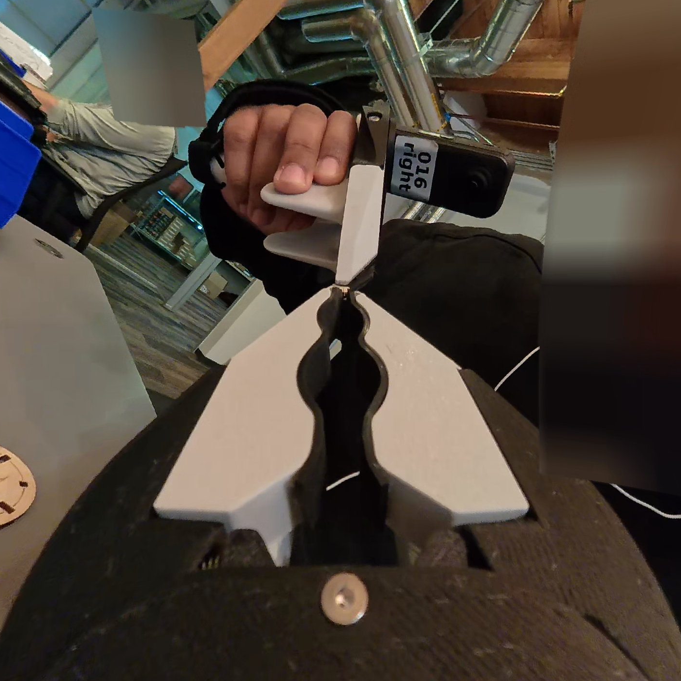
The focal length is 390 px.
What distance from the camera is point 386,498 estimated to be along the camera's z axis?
0.237ft

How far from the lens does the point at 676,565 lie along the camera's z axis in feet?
0.718

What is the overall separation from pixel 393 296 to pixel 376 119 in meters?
0.193

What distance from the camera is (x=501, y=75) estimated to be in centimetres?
266.9

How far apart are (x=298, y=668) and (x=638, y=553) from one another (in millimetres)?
52

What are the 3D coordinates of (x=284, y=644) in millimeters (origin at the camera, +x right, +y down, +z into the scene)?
(-6, 36, 47)

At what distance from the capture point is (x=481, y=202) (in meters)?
0.259

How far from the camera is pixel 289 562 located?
0.245m

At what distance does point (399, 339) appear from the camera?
4.18 inches

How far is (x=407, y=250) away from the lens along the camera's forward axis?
0.405 meters

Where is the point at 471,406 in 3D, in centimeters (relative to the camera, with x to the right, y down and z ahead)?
(2.9, 1.4, 8.5)

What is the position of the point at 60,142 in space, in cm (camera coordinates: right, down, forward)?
(-110.9, -79.2, 156.8)

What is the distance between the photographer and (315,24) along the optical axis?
2.816m

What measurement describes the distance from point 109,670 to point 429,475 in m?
0.051

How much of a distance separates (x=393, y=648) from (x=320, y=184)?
0.186 metres

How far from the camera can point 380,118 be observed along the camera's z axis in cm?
19.7

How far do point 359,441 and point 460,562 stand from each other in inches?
9.68
